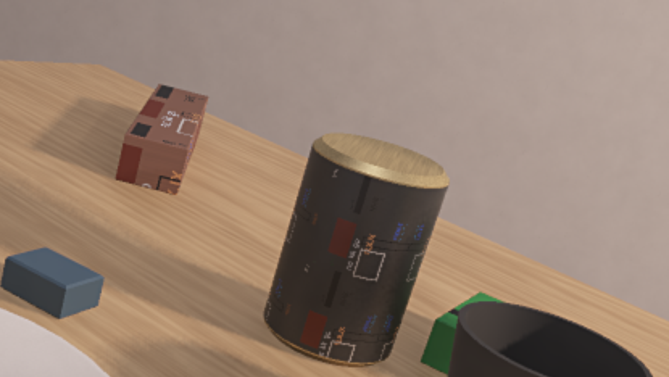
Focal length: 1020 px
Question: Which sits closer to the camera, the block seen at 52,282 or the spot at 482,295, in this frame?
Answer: block seen at 52,282

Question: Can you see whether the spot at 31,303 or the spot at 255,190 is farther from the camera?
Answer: spot at 255,190

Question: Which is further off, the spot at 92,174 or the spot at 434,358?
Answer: spot at 92,174

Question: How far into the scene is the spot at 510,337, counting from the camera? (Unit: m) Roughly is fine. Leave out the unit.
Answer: 0.48

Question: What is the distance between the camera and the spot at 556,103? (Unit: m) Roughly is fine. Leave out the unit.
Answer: 2.68

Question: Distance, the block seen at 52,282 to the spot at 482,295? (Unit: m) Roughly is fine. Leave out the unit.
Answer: 0.27

